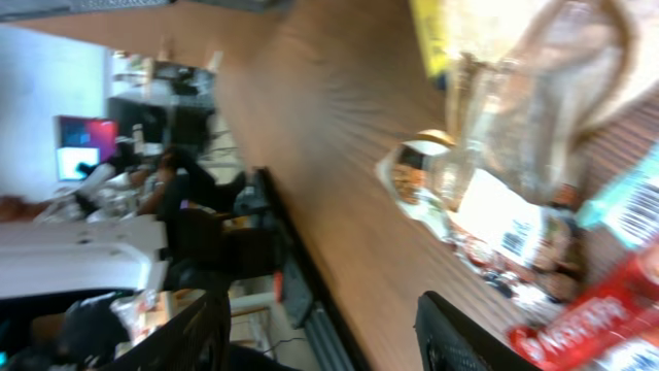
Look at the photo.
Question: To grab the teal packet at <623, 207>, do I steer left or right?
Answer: Right

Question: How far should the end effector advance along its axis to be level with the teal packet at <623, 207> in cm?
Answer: About 6.2 centimeters

